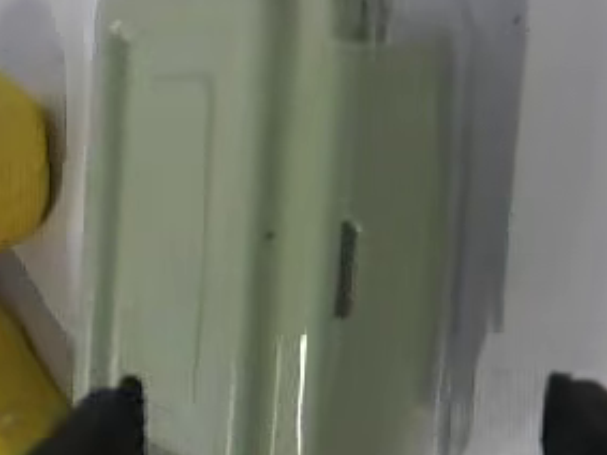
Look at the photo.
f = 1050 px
distance the surface at 324,35 and the lunch box located at 267,256
(Unit: meters) Roughly is fine.
Answer: 0.04 m
distance camera the lunch box located at 267,256
(Unit: meters) Roughly is fine.
Answer: 0.20 m
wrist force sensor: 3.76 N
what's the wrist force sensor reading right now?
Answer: 3.76 N
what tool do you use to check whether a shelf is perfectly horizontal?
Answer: a spirit level
Compute the depth of the surface at 507,327 in camera coordinates. (Unit: meters) Roughly is fine.
Answer: 0.24 m
Please report the distance between the lens and the surface at 601,243. (Unit: meters) Roughly is fine.
Answer: 0.22 m
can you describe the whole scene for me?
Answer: a pale green, box-like object with a shiny surface fills the middle of the view, resting on a light surface. two yellow objects are partly visible at the left edge, and dark gripper tips show at the bottom corners. the picture is fairly blurry.
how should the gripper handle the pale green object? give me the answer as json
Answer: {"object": "pale green box-like object", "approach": "slow, from above", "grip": "gentle, on opposite sides", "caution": "the surface looks shiny and may be slippery"}
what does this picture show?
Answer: it's a blurry close-up of a pale green, box-like object on a light surface, with some yellow things at the left edge.
